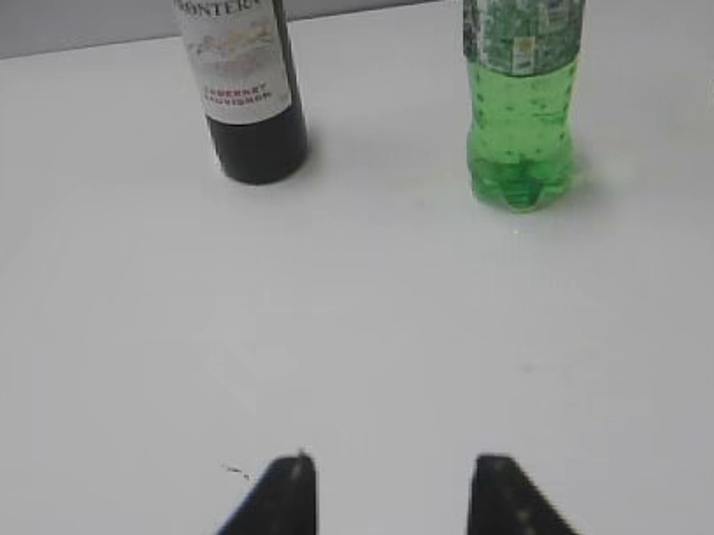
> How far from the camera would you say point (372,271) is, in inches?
19.6in.
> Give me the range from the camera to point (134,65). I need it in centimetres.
68.5cm.
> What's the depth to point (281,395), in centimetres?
43.8cm.
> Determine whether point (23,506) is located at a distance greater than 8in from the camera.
Yes.
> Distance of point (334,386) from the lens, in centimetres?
44.0cm.
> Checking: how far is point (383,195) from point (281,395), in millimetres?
164mm.
